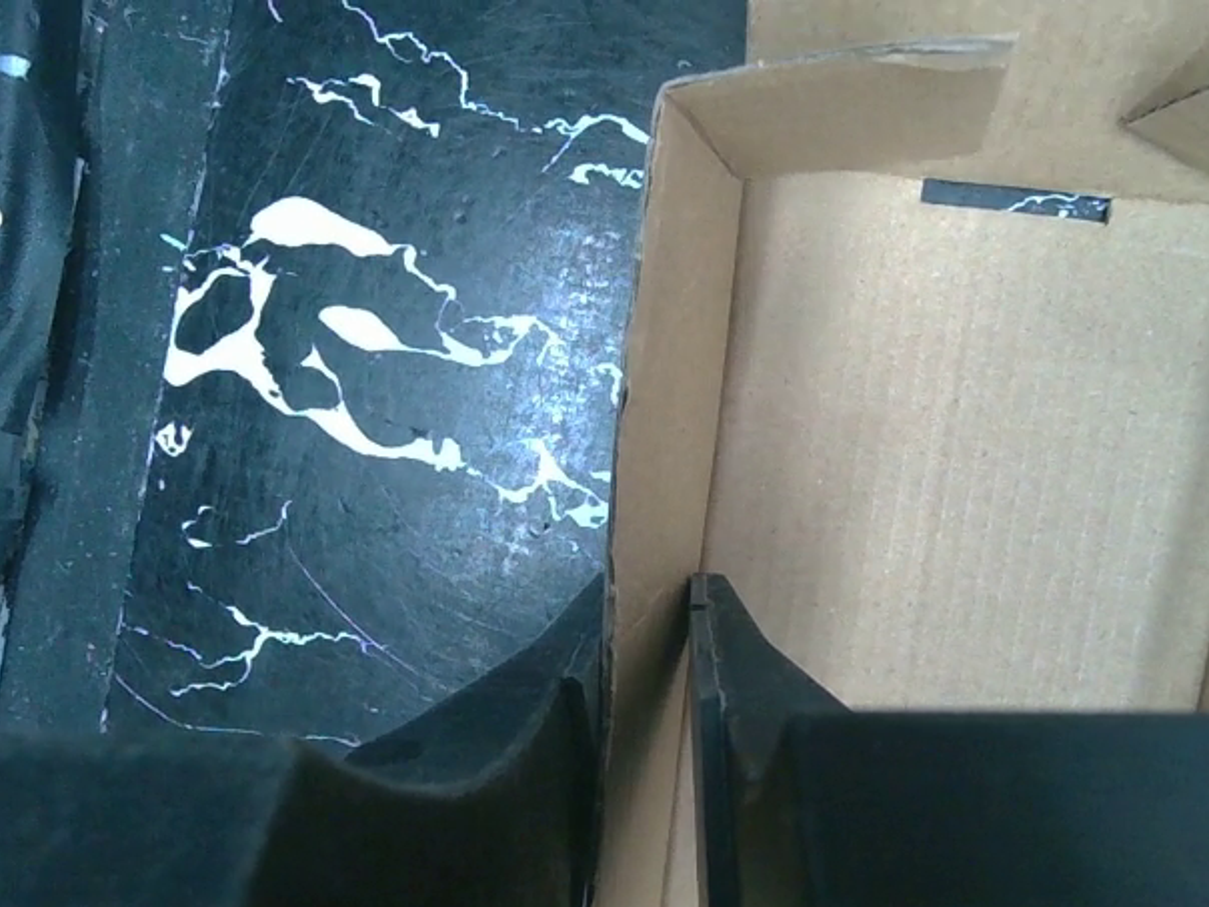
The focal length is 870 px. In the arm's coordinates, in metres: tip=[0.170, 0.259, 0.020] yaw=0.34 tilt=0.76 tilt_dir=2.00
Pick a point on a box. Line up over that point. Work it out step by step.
Box: pixel (1075, 465)
Where the gripper would land: (652, 592)
Error right in the image ≈ 0.070 m
Error up in the image ≈ 0.022 m
Image right, in the arm's axes = (cos(yaw), sin(yaw)) = (cos(0.34), sin(0.34)) = (0.943, 0.333)
Image up, in the arm's axes = (-sin(yaw), cos(yaw)) = (-0.333, 0.943)
Move = error right · image right + error up · image up = 0.070 · (0.943, 0.333) + 0.022 · (-0.333, 0.943) = (0.059, 0.044) m
Goal = tip + move = (0.170, 0.259) + (0.059, 0.044) = (0.229, 0.303) m
Length of the move = √(0.059² + 0.044²) = 0.074 m
Lined up to begin with (within 0.02 m)? 0.074 ≥ 0.02, so no
